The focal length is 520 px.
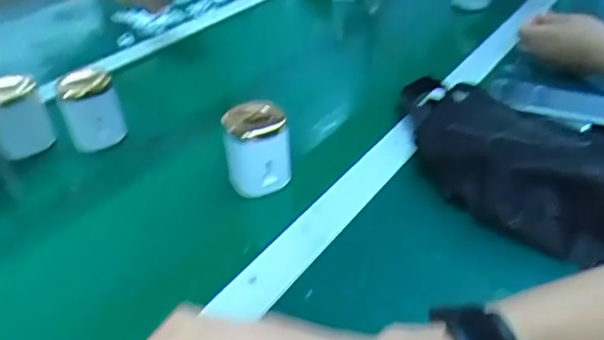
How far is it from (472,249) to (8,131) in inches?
19.04

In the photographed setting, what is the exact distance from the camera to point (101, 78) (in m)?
0.56

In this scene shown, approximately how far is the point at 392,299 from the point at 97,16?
0.76 m

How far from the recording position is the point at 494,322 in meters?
0.30

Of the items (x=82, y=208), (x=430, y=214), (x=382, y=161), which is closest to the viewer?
(x=430, y=214)

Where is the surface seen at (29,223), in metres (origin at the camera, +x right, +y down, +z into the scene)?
(-0.318, 0.062, 0.609)

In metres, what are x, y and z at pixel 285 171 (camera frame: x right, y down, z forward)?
(-0.016, 0.002, 0.508)

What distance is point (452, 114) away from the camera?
49.2 centimetres

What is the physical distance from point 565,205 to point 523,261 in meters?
0.06

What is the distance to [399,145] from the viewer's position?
0.54 m

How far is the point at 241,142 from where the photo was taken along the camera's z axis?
46.6 centimetres

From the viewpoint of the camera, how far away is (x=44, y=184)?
619 millimetres

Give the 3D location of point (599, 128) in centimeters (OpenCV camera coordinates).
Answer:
(26.7, -3.7, 46.7)

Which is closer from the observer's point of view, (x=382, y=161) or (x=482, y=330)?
(x=482, y=330)

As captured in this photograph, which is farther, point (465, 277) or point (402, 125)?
point (402, 125)

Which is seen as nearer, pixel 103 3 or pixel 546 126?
pixel 546 126

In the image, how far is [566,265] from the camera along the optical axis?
16.05 inches

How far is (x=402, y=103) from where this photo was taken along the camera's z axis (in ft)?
2.19

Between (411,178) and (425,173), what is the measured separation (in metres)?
0.01

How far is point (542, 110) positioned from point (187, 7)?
66.8 centimetres

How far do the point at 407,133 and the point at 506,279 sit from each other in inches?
7.39

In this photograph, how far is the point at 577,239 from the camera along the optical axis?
0.41m

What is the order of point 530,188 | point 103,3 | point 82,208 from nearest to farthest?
point 530,188 < point 82,208 < point 103,3
